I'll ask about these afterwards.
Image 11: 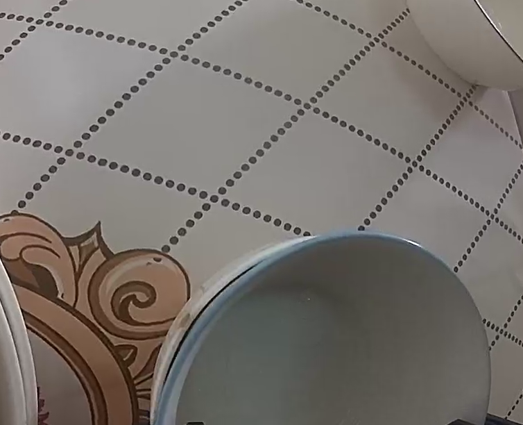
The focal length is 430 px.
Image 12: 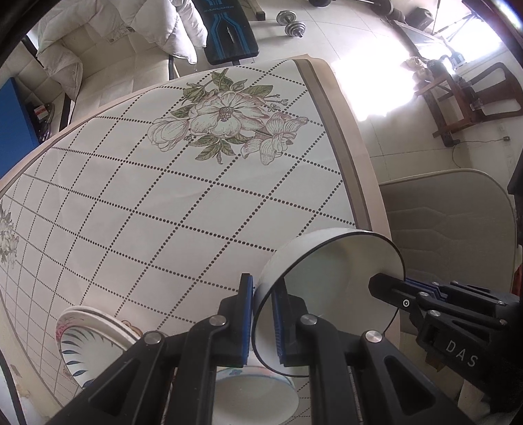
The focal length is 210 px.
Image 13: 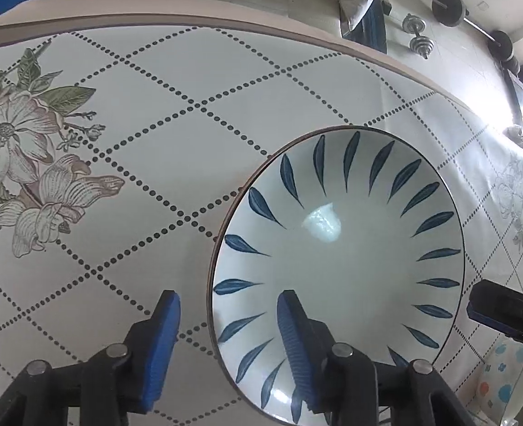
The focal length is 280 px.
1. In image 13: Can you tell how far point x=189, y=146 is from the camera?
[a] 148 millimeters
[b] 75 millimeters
a
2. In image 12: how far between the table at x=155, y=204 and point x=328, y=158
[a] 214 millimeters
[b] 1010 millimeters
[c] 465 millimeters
a
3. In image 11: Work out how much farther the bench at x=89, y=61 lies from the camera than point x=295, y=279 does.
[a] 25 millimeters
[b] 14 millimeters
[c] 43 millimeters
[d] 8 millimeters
a
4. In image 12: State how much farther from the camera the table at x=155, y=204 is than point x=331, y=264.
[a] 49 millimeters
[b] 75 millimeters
b
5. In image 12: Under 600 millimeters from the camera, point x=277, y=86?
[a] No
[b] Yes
b
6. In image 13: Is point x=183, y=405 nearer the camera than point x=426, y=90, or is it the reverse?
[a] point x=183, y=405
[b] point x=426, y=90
a
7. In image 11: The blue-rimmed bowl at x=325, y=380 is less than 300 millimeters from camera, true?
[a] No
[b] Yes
b
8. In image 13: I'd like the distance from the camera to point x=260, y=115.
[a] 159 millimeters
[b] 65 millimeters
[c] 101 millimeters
a
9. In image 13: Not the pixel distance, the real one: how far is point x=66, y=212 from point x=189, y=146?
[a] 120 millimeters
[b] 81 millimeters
b
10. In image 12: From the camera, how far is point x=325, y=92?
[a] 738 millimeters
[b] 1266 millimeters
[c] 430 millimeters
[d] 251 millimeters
d
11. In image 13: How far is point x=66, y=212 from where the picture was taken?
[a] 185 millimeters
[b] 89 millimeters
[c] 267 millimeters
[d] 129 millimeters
d
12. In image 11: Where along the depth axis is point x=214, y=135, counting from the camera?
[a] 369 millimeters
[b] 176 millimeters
b
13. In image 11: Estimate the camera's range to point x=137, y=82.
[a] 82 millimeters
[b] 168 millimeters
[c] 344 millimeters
b
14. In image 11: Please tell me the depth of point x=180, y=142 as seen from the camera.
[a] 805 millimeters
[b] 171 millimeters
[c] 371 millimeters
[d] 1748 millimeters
b
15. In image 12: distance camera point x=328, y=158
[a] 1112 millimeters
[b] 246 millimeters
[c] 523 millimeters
b
